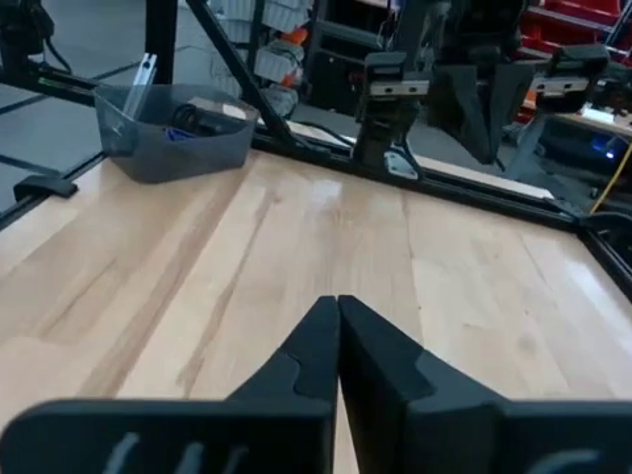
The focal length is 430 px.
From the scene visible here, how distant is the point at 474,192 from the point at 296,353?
0.69 metres

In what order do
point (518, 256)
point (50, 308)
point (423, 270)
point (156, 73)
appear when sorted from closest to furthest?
point (50, 308) < point (423, 270) < point (518, 256) < point (156, 73)

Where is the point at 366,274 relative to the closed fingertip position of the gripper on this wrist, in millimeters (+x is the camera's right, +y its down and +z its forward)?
(51, 22, 364)

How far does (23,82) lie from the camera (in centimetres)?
67.7

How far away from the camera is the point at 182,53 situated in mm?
680

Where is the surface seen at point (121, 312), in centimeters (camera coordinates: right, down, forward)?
(-16.1, 6.3, 34.2)

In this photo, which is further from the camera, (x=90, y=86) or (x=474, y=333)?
(x=90, y=86)

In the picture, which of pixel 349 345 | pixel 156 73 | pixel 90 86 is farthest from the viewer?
pixel 90 86

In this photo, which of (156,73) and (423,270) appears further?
(156,73)

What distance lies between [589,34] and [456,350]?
4.27 m

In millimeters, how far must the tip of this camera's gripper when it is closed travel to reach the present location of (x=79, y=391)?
249

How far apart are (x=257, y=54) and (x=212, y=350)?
2.53 meters

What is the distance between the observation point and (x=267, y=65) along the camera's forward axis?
2585mm

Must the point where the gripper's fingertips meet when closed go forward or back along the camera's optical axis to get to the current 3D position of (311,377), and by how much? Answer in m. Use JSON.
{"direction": "back", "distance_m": 0.045}

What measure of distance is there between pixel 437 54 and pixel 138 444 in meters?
0.37

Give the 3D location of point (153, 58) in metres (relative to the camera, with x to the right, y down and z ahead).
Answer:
(-0.244, -0.268, 0.626)

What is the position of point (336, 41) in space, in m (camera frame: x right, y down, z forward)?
(0.151, -1.497, 3.284)

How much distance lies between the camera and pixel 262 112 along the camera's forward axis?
671 mm

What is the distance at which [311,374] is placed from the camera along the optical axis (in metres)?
0.07

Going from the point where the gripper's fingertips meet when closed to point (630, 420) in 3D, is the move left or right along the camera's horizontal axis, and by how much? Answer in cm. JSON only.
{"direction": "right", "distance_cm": 2.2}

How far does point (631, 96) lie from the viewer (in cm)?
232.9

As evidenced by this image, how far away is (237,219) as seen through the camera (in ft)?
1.65

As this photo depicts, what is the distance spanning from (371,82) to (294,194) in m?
0.26

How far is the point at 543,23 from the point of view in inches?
142.21

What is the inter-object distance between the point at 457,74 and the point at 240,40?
242.9 cm

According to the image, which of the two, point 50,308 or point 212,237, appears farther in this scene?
point 212,237

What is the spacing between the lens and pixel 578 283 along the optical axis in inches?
22.57
